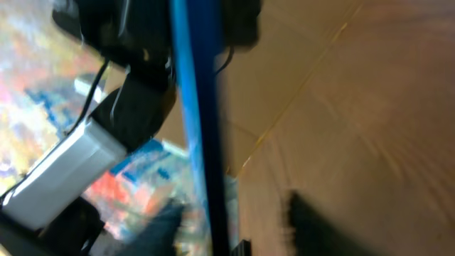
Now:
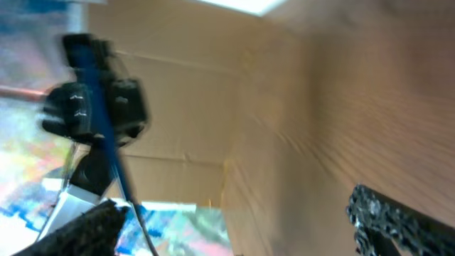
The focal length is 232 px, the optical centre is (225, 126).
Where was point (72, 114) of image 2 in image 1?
moved
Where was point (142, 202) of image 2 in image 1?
[163, 140]
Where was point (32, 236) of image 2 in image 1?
[51, 129]
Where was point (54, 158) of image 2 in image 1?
[91, 62]
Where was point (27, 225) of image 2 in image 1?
[49, 117]
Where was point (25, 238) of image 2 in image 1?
[45, 129]
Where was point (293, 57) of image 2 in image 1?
[441, 46]
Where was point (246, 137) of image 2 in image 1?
[304, 120]
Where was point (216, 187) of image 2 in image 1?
[241, 156]
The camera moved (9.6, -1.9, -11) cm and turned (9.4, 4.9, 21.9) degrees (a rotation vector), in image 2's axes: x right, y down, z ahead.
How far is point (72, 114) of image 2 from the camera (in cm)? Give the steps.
Same point in image 1: it moved, so can't triangulate
Depth by eye ≈ 28.4 cm
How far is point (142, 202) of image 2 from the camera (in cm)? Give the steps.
Same point in image 1: (163, 140)
Lens distortion: small
Without the rotation = (163, 140) rotated by (-9.4, -4.9, -21.9) degrees = (157, 207)
Disparity in x = 157 - 142 = 15 px
Pixels from centre = 157 - 225 = -68 px
Depth = (focal length · move right - pixels from centre · move ahead) / disparity = (232 · 9.6 - (-68) · (-11)) / 15 = (2227.2 - 748) / 15 = 1479.2 / 15 = 98.6 cm
